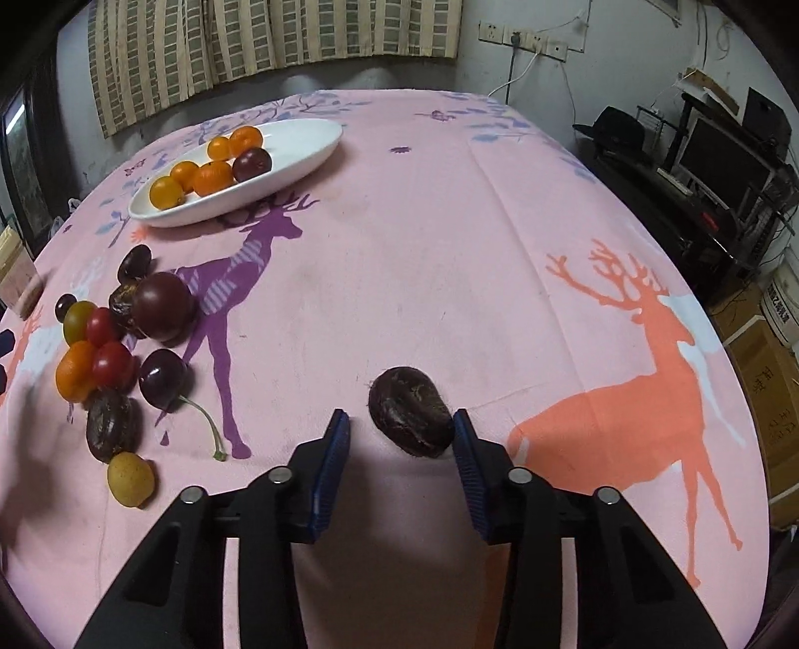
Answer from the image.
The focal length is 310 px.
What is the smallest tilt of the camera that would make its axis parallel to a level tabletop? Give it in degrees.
53
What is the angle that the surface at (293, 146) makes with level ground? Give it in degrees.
11
